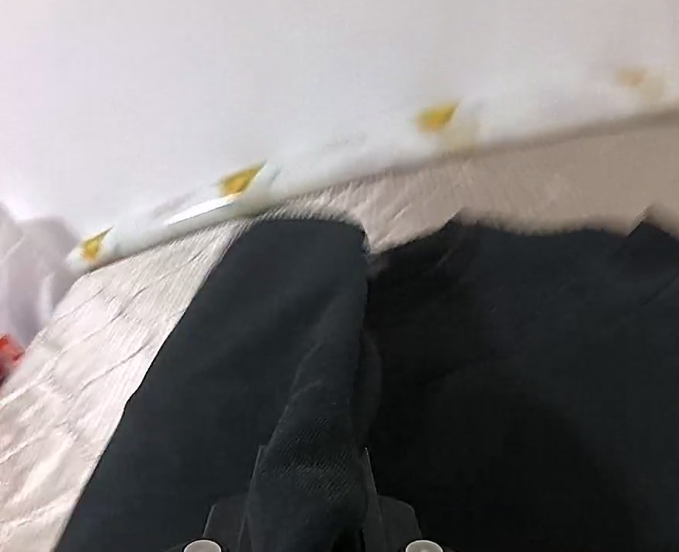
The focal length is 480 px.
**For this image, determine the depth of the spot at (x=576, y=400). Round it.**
0.20 metres.

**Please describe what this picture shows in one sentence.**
A gripper holds a fold of dark fabric above a pale, quilted-looking surface, with a white strip bearing yellow patches running along the far edge.

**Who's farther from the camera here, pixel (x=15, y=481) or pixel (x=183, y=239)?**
Pixel (x=183, y=239).

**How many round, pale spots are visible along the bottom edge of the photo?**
Two spots

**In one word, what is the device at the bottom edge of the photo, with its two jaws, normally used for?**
Gripping

